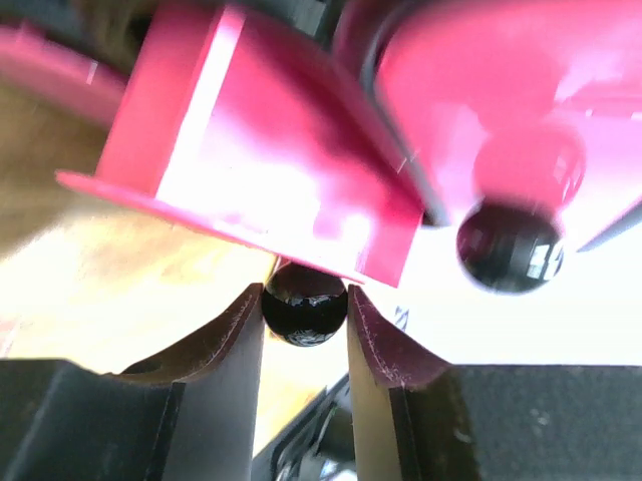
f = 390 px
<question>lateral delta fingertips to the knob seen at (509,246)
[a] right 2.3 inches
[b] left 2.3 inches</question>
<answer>a</answer>
